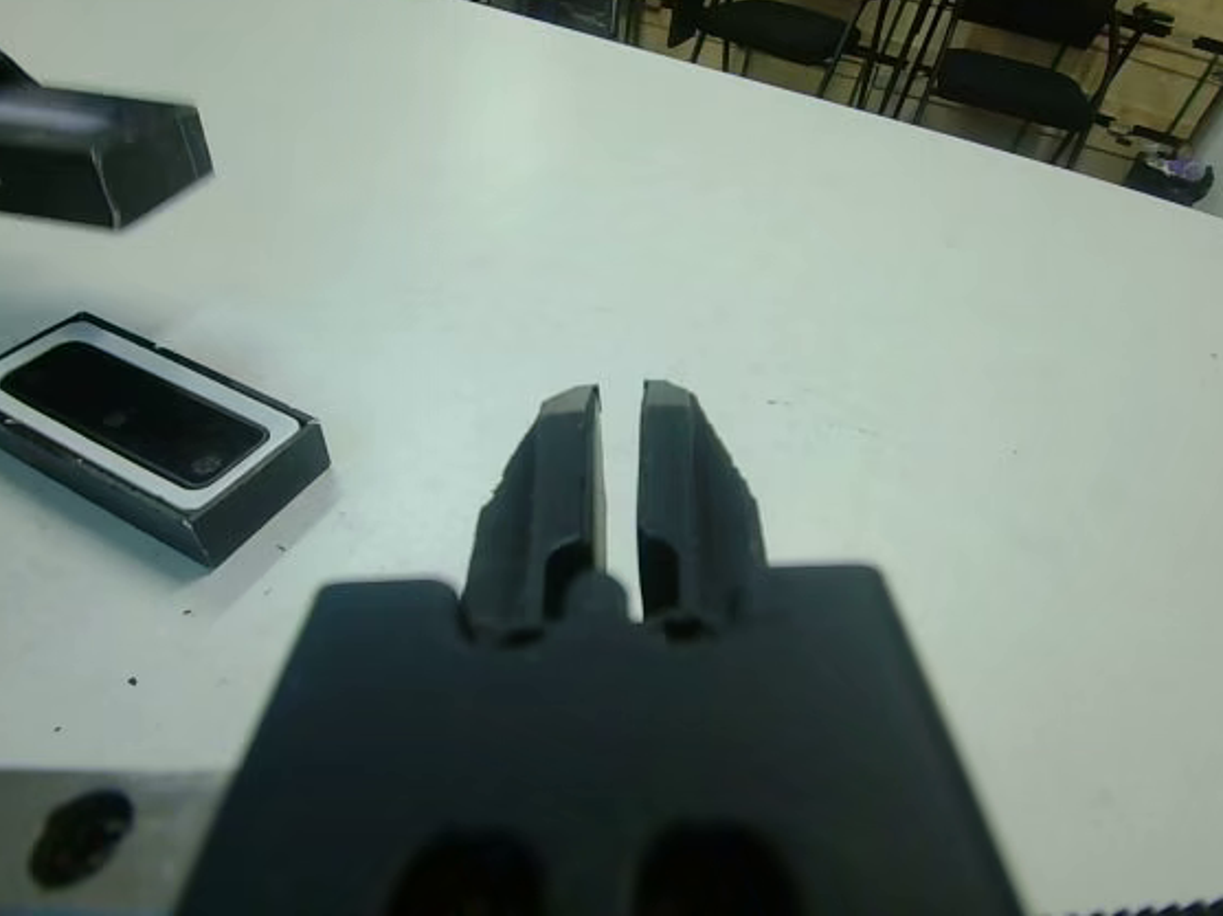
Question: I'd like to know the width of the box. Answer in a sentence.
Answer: I'd estimate 0.053 metres.

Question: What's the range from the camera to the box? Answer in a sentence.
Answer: It's about 0.186 metres away.

